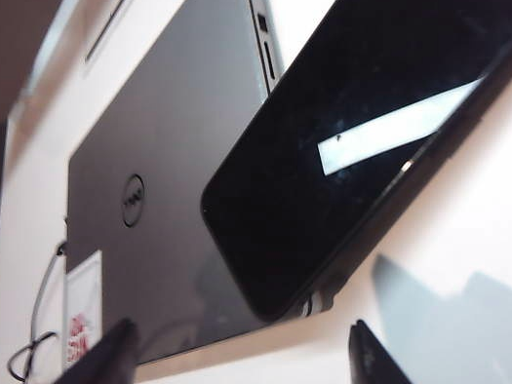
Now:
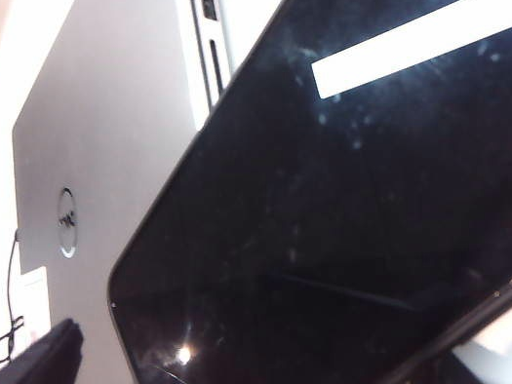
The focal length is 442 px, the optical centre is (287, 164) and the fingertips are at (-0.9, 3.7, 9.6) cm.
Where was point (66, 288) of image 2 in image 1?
[125, 254]
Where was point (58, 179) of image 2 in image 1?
[125, 172]
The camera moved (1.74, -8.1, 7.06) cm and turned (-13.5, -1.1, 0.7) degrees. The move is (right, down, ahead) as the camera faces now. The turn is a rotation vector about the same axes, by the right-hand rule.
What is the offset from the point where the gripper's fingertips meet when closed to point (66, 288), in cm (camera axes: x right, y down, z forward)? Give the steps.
Same point in image 1: (125, 254)
Lens distortion: small
Without the rotation = (125, 254) rotated by (13.5, 1.1, -0.7) degrees = (138, 150)
Parallax in y = 150 - 288 = -138 px
Pixels from centre = 150 - 164 = -14 px
Depth = (focal length · move down - pixels from centre · move ahead) / parallax = (442 · (-8.1) - (-14) · 7.06) / (-138) = (-3580.2 - (-98.84)) / (-138) = -3481.36 / (-138) = 25.2 cm
Right of the camera = (x - centre x) · depth / focal length = (66 - 287) · 25.2 / 442 = -12.6 cm
Down from the camera = (y - centre y) · depth / focal length = (288 - 164) · 25.2 / 442 = 7.1 cm
Offset = (right, down, depth) - fingertips = (-12.6, 7.1, 25.2) - (-0.9, 3.7, 9.6) = (-11.7, 3.4, 15.6) cm
Between the fingers? no
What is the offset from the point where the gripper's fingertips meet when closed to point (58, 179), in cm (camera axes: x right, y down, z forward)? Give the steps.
Same point in image 1: (125, 172)
Lens distortion: small
Without the rotation = (125, 172) rotated by (13.5, 1.1, -0.7) degrees = (130, 69)
Parallax in y = 69 - 179 = -110 px
Pixels from centre = 69 - 164 = -95 px
Depth = (focal length · move down - pixels from centre · move ahead) / parallax = (442 · (-8.1) - (-95) · 7.06) / (-110) = (-3580.2 - (-670.7)) / (-110) = -2909.5 / (-110) = 26.4 cm
Right of the camera = (x - centre x) · depth / focal length = (58 - 287) · 26.4 / 442 = -13.7 cm
Down from the camera = (y - centre y) · depth / focal length = (179 - 164) · 26.4 / 442 = 0.9 cm
Offset = (right, down, depth) - fingertips = (-13.7, 0.9, 26.4) - (-0.9, 3.7, 9.6) = (-12.8, -2.8, 16.8) cm
Between the fingers? no
